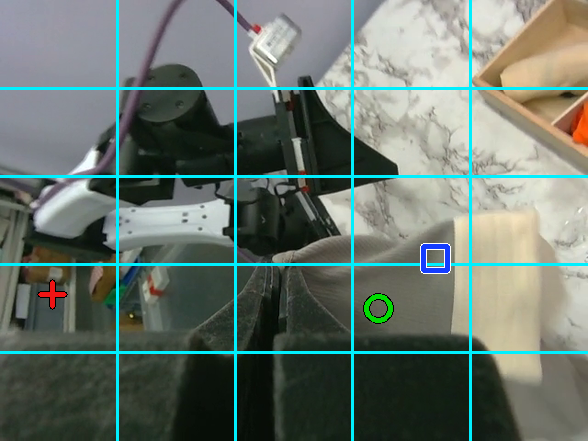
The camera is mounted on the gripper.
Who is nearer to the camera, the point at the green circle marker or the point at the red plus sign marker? the point at the green circle marker
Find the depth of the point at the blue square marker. around 17.5 cm
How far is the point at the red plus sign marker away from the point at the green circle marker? around 243.5 cm
